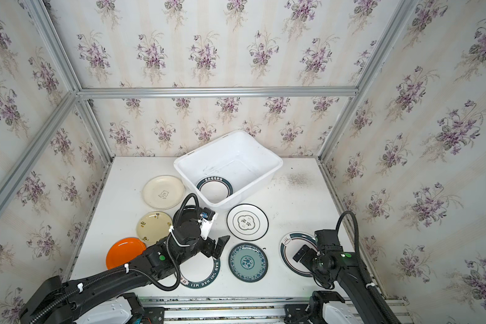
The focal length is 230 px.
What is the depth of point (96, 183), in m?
1.149
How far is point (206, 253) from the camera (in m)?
0.693
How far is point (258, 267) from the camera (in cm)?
85.6
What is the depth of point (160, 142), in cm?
121.9
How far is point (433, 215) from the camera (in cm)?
69.3
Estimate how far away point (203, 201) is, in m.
0.888
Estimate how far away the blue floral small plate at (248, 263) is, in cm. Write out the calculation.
Opposite edges: (234, 277), (262, 249)
True size ~ 15.3 cm
Size in pixels = sqrt((262 - 234)**2 + (277 - 249)**2) = 40 px
Distance = focal length * true size / size in pixels = 230 * 15.3 / 40 = 88.0 cm
